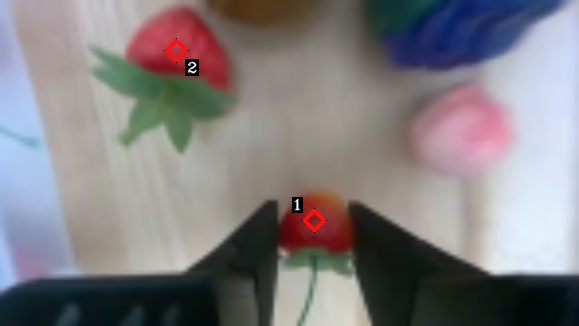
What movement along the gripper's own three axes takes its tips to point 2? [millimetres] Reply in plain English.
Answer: I'd say 42mm left, 58mm up and 9mm back.
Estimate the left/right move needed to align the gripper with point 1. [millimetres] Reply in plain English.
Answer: Best guess: 3mm left.
